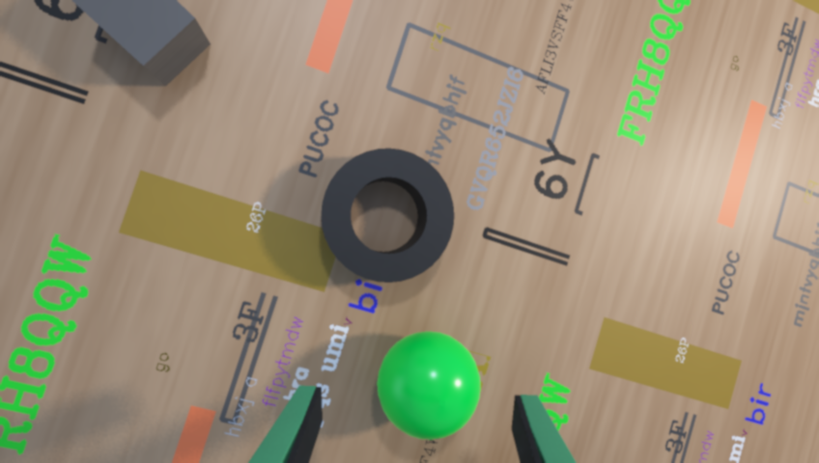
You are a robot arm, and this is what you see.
Compute the lateral displacement of the point at (x=30, y=220) from the center of the fingertips.
Answer:
About 15cm to the left.
Straight-line distance, gripper fingertips to the point at (x=390, y=368)?
Answer:
It measures 3cm.
Tell me how much farther the gripper must advance to line up with the block.
Answer:
5cm from the fingertips.
